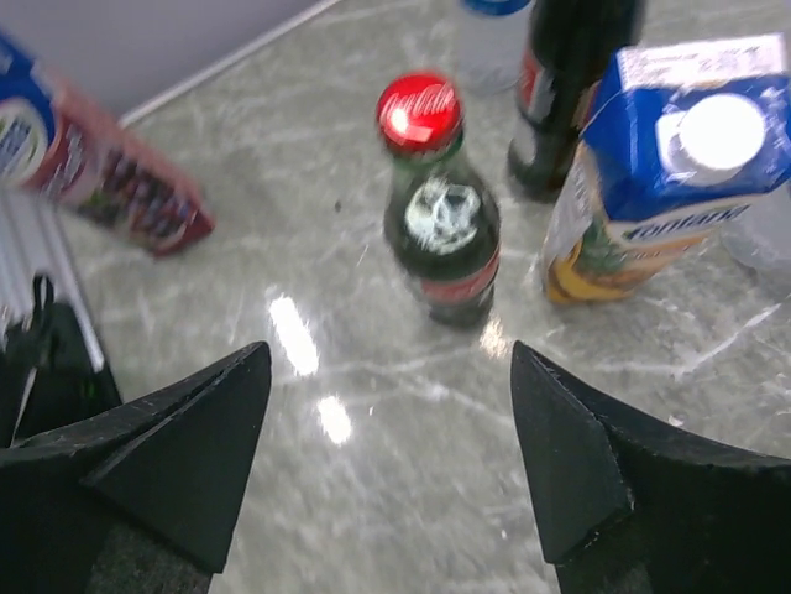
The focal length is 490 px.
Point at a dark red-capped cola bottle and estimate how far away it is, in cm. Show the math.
Position in the image: (443, 213)
Edges: (390, 202), (492, 195)
Size in the image = √((492 − 390)² + (202 − 195)²) = 102 px
True size ≈ 4.9 cm
Depth = focal length × true size / size in the image = 490 × 4.9 / 102 = 23.5 cm
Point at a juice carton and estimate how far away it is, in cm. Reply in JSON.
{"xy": [67, 154], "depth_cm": 31.3}
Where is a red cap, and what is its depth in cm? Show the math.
Position in the image: (418, 110)
Edges: (377, 112), (461, 112)
Size in the image = 461 − 377 = 84 px
True size ≈ 2.6 cm
Depth = focal length × true size / size in the image = 490 × 2.6 / 84 = 15.2 cm
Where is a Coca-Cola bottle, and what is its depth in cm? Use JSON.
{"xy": [575, 36], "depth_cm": 24.3}
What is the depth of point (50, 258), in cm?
48.6
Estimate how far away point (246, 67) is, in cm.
50.4
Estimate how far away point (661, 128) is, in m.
0.193
